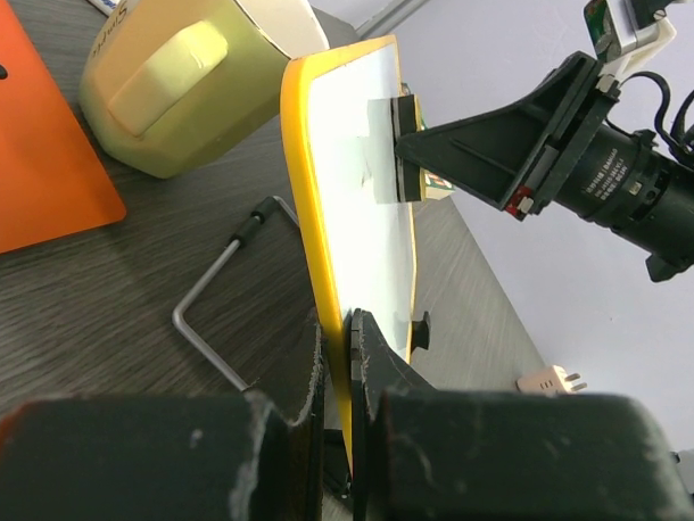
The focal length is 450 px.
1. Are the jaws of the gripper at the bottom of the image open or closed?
Closed, or nearly so, on the board's edge
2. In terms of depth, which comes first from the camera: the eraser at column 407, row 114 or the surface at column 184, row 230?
surface at column 184, row 230
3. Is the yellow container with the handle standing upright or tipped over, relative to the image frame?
Tilted in the image frame
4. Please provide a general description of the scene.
A gripper at the bottom of the view holds a white board with a yellow frame, while a second black robotic gripper on the right presses a dark block against the board's surface. Behind them is a dark, wood-grained tabletop with a yellow container, an orange flat object and a bent metal rod. A pale wall and a plug with metal prongs are visible on the right.
